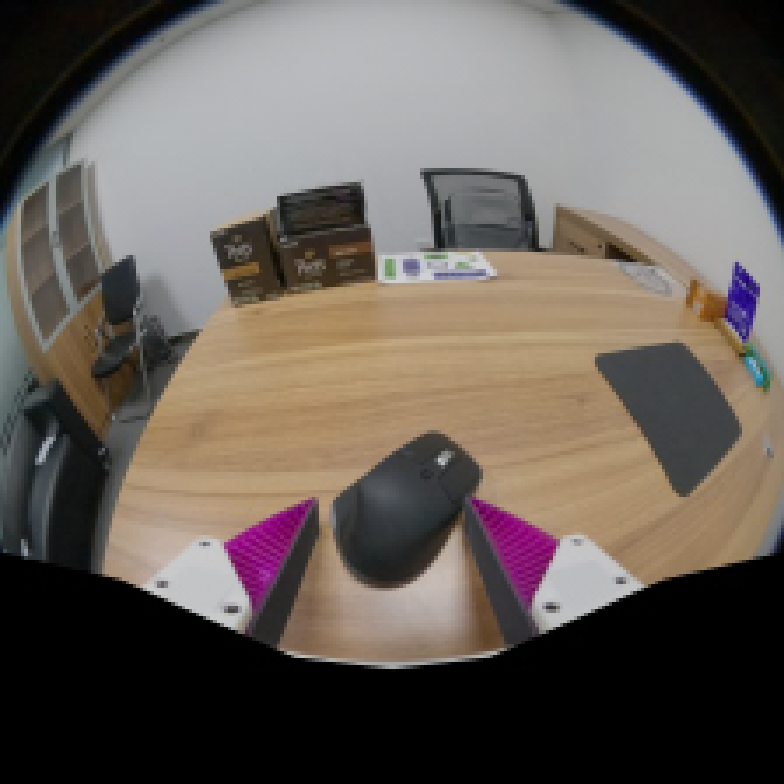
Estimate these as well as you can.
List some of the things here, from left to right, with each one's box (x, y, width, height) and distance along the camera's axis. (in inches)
- brown cardboard box: [210, 214, 74, 94]; 15.6 in
- brown cardboard box: [266, 210, 108, 84]; 17.3 in
- black box: [276, 182, 88, 52]; 15.5 in
- white printed paper: [378, 252, 119, 32]; 19.9 in
- black chair: [420, 168, 119, 84]; 32.6 in
- wooden cabinet: [553, 206, 151, 81]; 39.7 in

